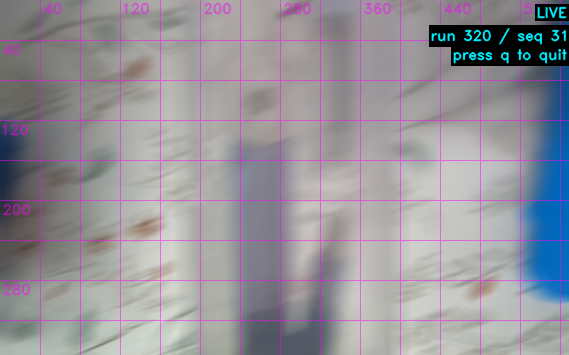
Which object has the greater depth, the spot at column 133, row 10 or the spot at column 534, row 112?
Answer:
the spot at column 133, row 10
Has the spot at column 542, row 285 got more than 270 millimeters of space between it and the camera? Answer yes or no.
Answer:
no
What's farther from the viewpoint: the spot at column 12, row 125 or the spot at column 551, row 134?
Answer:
the spot at column 12, row 125
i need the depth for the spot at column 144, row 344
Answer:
around 259 millimeters
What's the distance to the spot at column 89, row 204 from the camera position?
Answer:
around 260 millimeters
